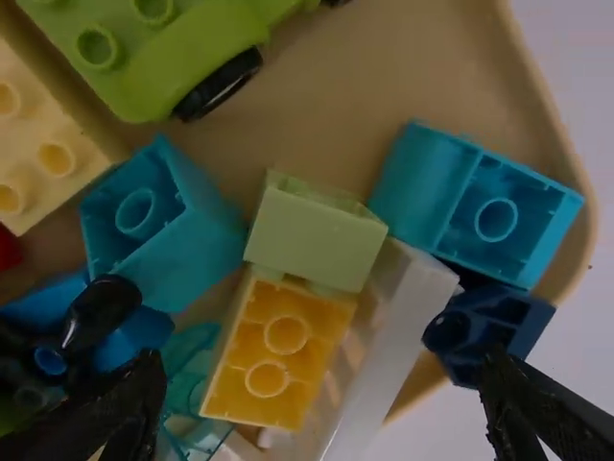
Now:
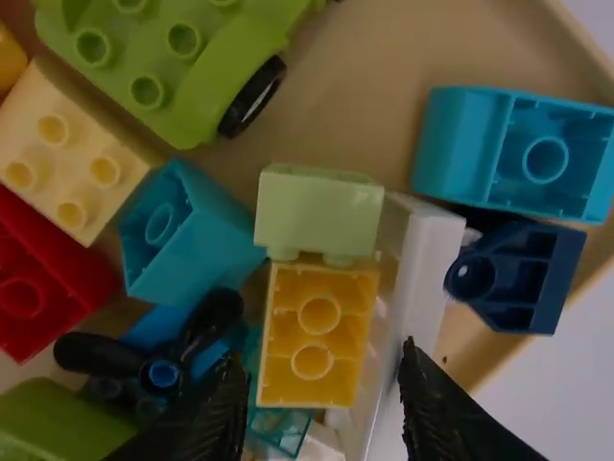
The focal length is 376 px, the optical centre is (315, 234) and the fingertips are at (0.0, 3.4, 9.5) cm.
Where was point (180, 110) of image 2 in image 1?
[134, 79]
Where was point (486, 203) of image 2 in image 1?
[435, 249]
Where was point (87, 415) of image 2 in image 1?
out of view
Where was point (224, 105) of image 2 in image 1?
[186, 86]
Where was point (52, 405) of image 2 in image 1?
out of view
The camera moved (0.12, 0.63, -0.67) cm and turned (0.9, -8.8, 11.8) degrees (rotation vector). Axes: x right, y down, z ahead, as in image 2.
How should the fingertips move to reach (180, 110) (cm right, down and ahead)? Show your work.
Match in image 1: (134, 79)
Lens distortion: small
Corrected for the turn = (134, 79) rotated by (-0.9, 8.8, -11.8) degrees = (176, 127)
Parallax in y = 127 - 110 = 17 px
Pixels from centre = 127 - 234 = -107 px
Depth = (focal length * move down - pixels from centre * move ahead) / parallax = (376 * 0.63 - (-107) * (-0.67)) / 17 = (236.88 - 71.69) / 17 = 165.19 / 17 = 9.7 cm
Right of the camera = (x - centre x) * depth / focal length = (180 - 315) * 9.7 / 376 = -3.5 cm
Down from the camera = (y - centre y) * depth / focal length = (110 - 234) * 9.7 / 376 = -3.2 cm
From the fingertips = (right, down, depth) - fingertips = (-3.5, -3.2, 9.7) - (0.0, 3.4, 9.5) = (-3.5, -6.6, 0.2) cm
Would closing now pinch that exact spot? no
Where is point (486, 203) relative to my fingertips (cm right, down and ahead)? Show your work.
Match in image 1: (435, 249)
Lens distortion: small
Corrected for the turn = (435, 249) rotated by (-0.9, 8.8, -11.8) degrees = (503, 223)
Parallax in y = 223 - 203 = 20 px
Pixels from centre = 223 - 234 = -11 px
Depth = (focal length * move down - pixels from centre * move ahead) / parallax = (376 * 0.63 - (-11) * (-0.67)) / 20 = (236.88 - 7.37) / 20 = 229.51 / 20 = 11.5 cm
Right of the camera = (x - centre x) * depth / focal length = (486 - 315) * 11.5 / 376 = 5.2 cm
Down from the camera = (y - centre y) * depth / focal length = (203 - 234) * 11.5 / 376 = -0.9 cm
From the fingertips = (right, down, depth) - fingertips = (5.2, -0.9, 11.5) - (0.0, 3.4, 9.5) = (5.2, -4.3, 2.0) cm
Would closing now pinch that exact spot? no
